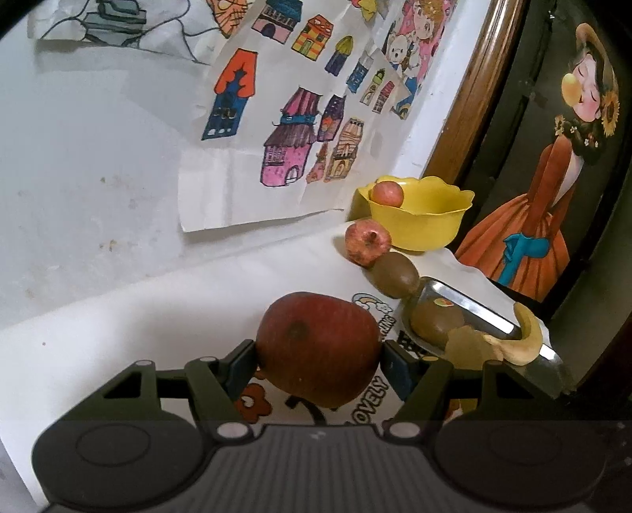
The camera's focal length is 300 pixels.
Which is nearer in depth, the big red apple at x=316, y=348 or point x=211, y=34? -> the big red apple at x=316, y=348
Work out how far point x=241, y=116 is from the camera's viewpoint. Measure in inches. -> 8.7 inches
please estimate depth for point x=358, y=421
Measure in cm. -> 17.7 centimetres
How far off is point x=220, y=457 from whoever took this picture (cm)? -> 4.7 centimetres
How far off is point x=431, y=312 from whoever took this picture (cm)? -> 27.7 centimetres
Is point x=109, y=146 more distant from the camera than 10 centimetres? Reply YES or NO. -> YES
